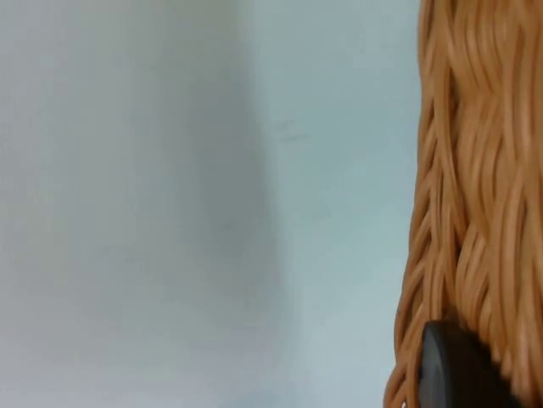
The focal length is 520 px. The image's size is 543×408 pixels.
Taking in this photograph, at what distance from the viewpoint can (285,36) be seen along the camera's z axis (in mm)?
397

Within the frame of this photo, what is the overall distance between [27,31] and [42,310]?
157mm

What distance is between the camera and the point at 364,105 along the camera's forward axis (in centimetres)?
44.3

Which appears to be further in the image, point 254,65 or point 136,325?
point 254,65

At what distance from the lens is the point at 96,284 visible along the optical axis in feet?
1.03

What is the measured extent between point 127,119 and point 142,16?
0.07 meters

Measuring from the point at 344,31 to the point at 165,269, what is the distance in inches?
9.70

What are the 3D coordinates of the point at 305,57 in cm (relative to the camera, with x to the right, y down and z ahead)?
(2.4, -12.2, 40.8)

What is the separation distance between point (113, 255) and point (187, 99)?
11.3cm

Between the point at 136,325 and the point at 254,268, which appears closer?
the point at 136,325

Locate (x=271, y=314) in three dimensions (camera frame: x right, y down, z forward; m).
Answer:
(-0.003, 0.074, 0.384)

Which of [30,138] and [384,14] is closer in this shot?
[30,138]

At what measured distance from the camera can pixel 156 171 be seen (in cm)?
33.6

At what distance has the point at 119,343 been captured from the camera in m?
0.32

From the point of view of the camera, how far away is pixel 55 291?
0.990 feet

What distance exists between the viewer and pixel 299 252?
0.40m

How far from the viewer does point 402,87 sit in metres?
0.47

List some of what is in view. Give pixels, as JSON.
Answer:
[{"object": "woven wall", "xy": [475, 212]}]
